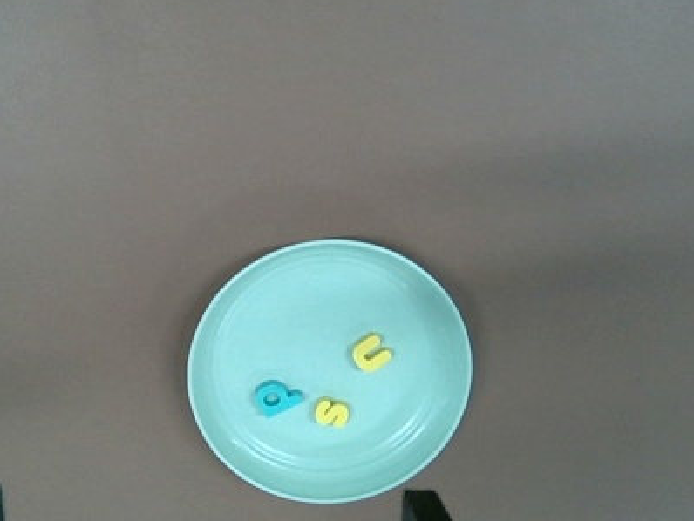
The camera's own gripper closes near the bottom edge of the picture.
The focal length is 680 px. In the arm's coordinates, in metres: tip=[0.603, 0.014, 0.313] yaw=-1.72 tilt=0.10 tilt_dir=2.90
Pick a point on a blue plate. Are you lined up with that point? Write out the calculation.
Blue plate: pixel (286, 321)
Going straight down, the gripper lands at: (237, 246)
Error right in the picture ≈ 0.034 m
Error up in the picture ≈ -0.053 m
Picture right, in the arm's axes = (cos(yaw), sin(yaw)) = (cos(-1.72), sin(-1.72)) = (-0.149, -0.989)
Picture up, in the arm's axes = (-sin(yaw), cos(yaw)) = (0.989, -0.149)
Move = error right * picture right + error up * picture up = 0.034 * (-0.149, -0.989) + (-0.053) * (0.989, -0.149) = (-0.057, -0.026) m
New position = tip + move = (0.603, 0.014) + (-0.057, -0.026) = (0.546, -0.012) m
Distance to move = sqrt((-0.057)^2 + (-0.026)^2) = 0.063 m
Lined up (within 0.02 m)? 0.063 >= 0.02, so no
